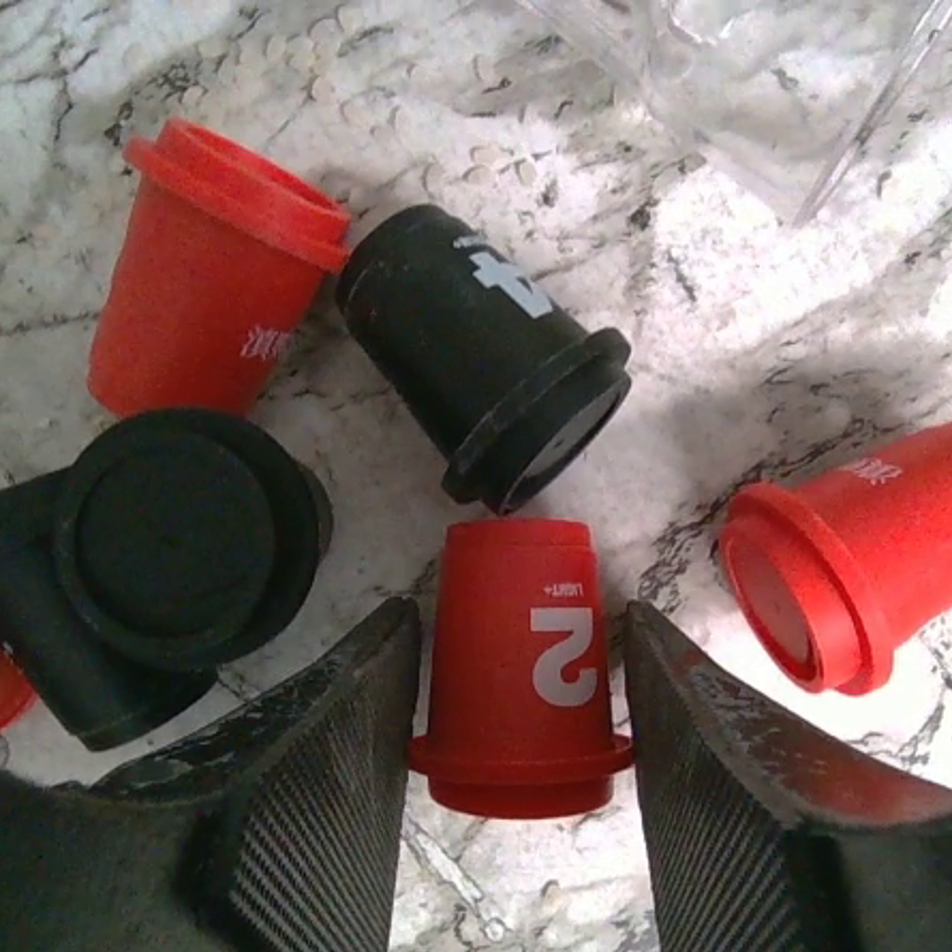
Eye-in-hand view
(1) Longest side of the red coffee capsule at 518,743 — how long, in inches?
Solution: roughly 1.8 in
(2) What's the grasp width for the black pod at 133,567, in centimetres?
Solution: roughly 3.3 cm
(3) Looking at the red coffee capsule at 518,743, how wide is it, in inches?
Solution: roughly 1.1 in
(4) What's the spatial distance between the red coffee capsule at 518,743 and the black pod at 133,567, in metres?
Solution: roughly 0.058 m
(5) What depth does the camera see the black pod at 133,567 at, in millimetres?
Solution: roughly 111 mm
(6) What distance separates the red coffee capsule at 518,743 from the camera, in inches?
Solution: roughly 4.8 in
